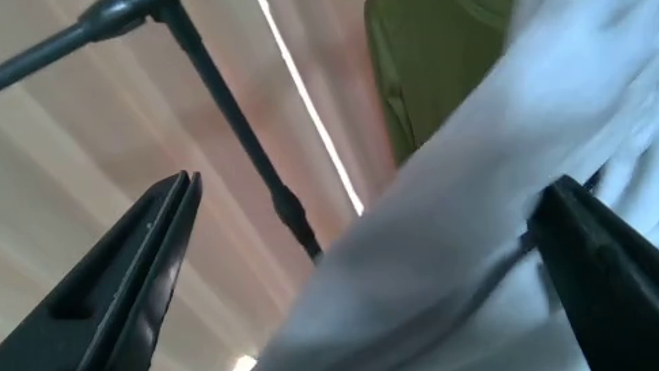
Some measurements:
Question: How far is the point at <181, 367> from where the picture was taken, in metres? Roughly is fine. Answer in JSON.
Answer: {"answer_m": 1.13}

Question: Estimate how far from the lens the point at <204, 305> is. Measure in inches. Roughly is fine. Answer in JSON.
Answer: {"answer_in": 39}

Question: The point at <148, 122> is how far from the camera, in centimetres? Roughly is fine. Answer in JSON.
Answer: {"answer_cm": 70}

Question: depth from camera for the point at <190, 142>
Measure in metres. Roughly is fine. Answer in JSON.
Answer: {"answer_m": 0.74}

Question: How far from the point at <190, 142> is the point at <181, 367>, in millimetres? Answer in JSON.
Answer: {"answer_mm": 694}

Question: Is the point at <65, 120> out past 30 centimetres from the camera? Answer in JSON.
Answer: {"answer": true}

